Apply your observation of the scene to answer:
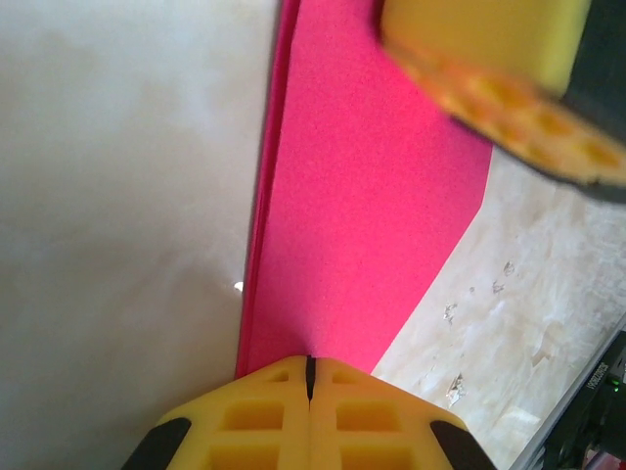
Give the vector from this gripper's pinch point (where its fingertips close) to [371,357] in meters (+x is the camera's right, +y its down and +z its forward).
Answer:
(0.018, 0.001, 0.019)

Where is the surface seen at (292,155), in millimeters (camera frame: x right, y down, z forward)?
(-3, -17, 78)

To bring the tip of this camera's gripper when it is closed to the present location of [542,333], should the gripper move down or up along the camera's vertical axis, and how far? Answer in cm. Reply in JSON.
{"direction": "down", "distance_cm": 2.0}

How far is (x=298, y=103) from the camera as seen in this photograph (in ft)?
0.249

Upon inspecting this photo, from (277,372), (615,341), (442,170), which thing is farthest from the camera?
(615,341)

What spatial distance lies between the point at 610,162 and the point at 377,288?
0.194ft

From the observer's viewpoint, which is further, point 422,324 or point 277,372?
point 422,324

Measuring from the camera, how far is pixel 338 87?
0.081m

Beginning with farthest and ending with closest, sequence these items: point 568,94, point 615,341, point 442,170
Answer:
point 615,341, point 442,170, point 568,94

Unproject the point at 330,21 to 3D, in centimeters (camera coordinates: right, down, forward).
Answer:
(0.5, -4.3, 7.6)

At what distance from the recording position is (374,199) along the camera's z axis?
0.318 ft

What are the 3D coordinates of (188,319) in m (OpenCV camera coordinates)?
(-0.022, 0.015, 0.072)

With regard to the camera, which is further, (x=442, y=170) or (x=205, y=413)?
(x=442, y=170)

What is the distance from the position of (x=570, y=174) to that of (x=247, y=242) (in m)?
0.081

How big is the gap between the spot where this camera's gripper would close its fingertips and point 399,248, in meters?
0.043

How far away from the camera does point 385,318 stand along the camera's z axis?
0.113 meters

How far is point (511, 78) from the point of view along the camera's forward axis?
66 mm

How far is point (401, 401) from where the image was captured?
0.070 meters

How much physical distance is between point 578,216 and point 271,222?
0.211 meters

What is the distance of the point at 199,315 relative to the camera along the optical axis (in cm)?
7.3

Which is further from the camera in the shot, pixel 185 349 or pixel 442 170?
pixel 442 170

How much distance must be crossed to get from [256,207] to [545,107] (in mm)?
56

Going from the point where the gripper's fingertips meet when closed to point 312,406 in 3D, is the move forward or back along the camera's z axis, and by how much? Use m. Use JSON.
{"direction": "back", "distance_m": 0.025}

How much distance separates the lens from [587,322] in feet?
0.934

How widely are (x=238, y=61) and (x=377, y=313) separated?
0.245 feet

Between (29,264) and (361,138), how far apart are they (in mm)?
68

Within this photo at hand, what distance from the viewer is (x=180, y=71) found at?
6.1cm
